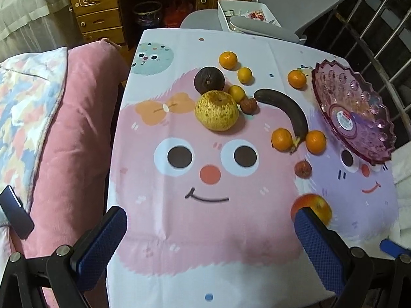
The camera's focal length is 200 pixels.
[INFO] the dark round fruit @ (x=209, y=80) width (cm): 5.4
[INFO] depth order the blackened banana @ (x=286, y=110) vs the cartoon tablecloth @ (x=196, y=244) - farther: blackened banana
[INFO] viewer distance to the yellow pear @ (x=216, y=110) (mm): 310
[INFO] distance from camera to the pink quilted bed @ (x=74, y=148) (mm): 466
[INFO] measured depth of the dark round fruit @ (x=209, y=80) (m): 0.323
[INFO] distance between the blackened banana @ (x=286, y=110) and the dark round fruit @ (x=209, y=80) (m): 0.171
